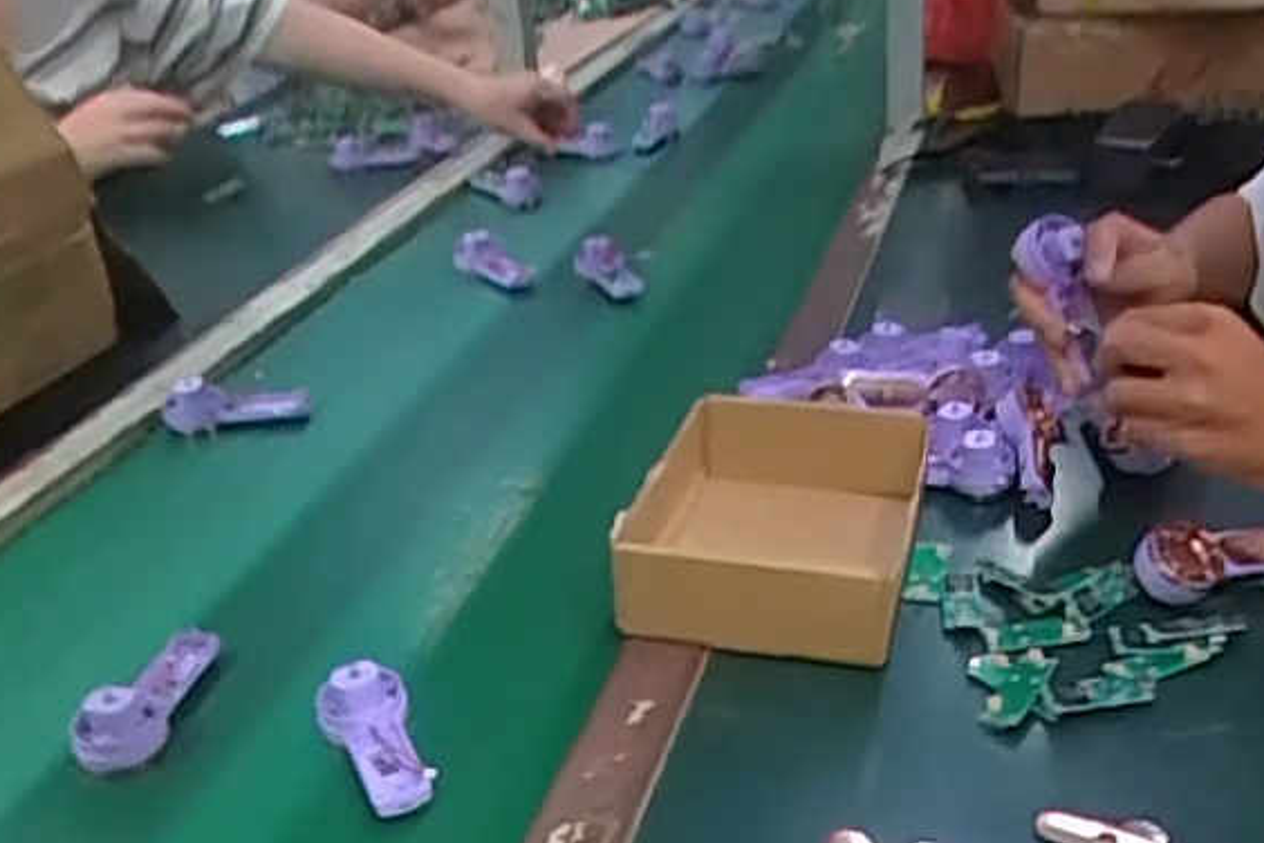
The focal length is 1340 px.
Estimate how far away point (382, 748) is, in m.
0.57
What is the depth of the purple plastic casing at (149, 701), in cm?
63.5
